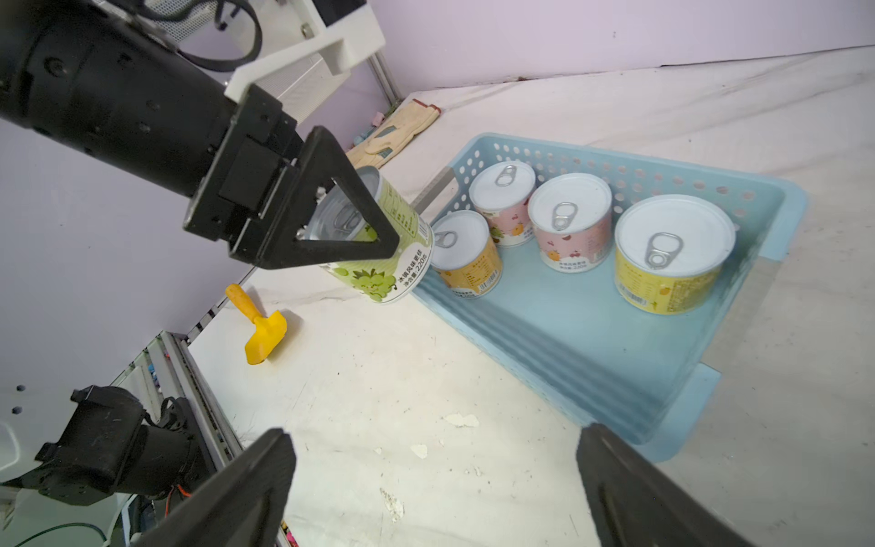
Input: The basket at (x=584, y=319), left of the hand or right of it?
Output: Right
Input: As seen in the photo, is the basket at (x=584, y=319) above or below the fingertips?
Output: Above
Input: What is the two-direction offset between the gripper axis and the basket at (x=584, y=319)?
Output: Right by 14.4 centimeters, down by 8.6 centimeters
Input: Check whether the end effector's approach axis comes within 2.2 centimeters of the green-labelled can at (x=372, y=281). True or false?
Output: False
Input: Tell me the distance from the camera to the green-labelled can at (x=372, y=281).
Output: 21.2 centimeters
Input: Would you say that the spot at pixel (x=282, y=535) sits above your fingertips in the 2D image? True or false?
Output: False
